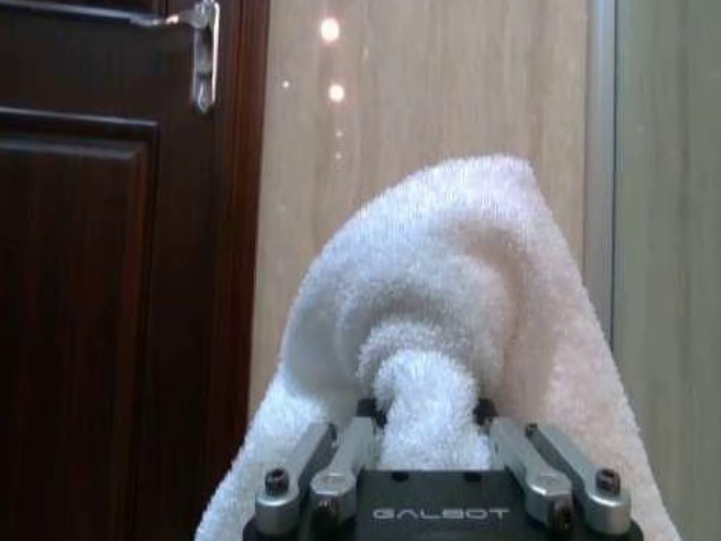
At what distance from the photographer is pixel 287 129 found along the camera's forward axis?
2.590 feet

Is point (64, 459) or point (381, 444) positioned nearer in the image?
point (381, 444)

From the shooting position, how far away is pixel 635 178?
0.77 metres

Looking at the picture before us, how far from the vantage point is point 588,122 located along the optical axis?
79.6cm

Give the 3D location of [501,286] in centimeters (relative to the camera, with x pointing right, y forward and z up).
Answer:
(5.6, 19.0, -0.5)

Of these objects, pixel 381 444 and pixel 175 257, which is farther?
pixel 175 257

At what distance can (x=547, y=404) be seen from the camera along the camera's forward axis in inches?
7.38

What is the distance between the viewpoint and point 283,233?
2.570ft

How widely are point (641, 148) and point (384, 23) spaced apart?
456mm

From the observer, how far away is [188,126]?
2.664 feet

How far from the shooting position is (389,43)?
799mm

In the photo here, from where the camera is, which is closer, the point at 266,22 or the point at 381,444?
the point at 381,444

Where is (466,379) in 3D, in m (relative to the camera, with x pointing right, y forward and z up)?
(0.040, 0.179, -0.030)

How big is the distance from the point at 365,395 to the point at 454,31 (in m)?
0.71

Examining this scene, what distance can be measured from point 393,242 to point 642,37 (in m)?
0.80

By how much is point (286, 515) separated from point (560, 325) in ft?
0.40

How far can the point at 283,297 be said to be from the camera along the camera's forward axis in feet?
2.53

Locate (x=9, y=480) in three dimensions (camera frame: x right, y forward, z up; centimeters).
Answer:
(-52.6, 78.4, -23.7)

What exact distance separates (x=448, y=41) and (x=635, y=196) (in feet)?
1.20

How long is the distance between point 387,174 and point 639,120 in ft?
1.41

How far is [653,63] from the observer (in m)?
0.78
